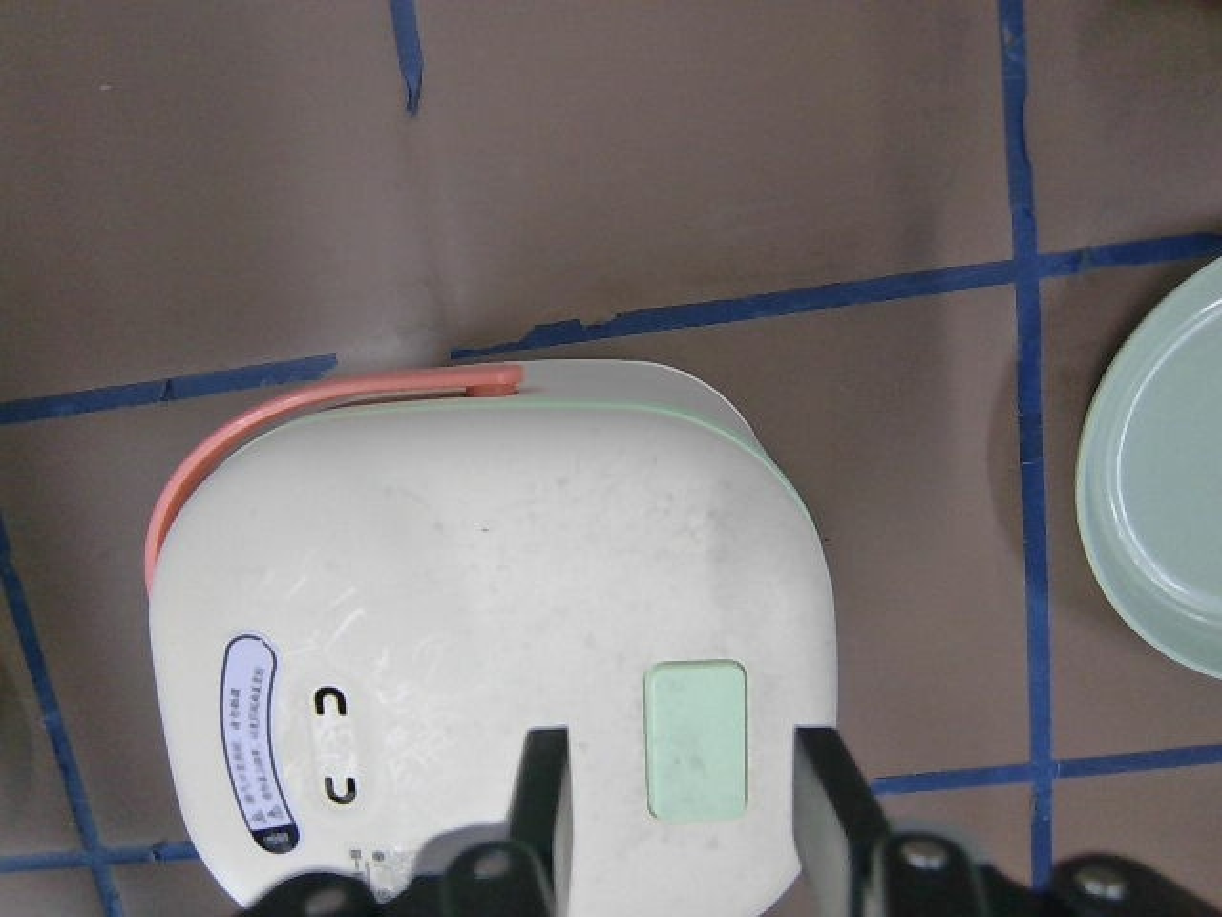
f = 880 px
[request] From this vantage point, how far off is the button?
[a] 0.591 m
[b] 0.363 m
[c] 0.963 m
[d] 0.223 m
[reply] [d] 0.223 m
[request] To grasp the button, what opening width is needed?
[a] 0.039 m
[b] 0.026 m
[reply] [b] 0.026 m
